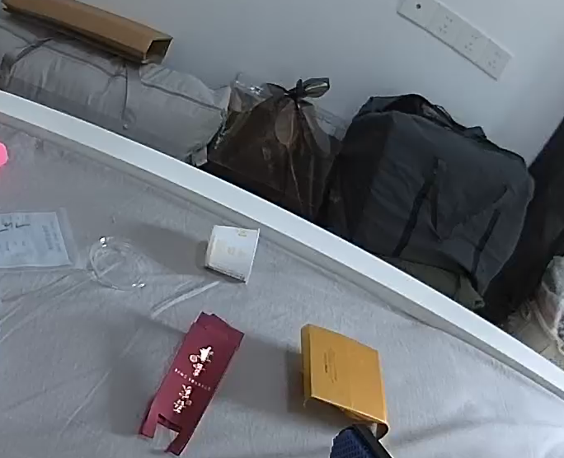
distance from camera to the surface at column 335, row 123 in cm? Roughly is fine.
139 cm
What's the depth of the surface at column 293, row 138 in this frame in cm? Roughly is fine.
131 cm
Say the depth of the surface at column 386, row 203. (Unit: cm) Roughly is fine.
125 cm
